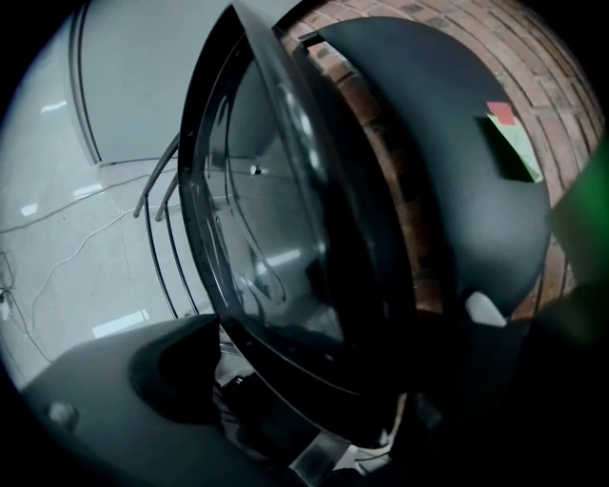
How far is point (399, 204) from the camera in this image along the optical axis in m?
0.187

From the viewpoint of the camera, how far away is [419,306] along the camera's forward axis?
0.195m

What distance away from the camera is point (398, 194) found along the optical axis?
0.184 metres

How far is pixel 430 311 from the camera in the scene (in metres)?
0.183

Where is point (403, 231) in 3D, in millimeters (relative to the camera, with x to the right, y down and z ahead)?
(140, -19, 191)

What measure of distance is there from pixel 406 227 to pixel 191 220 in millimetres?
461

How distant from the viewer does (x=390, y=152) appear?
17.4 centimetres

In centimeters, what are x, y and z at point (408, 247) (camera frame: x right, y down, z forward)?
(14.9, 0.5, 19.2)

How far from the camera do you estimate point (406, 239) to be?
0.626 feet

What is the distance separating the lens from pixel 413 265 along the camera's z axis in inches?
7.53

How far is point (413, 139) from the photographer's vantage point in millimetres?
149
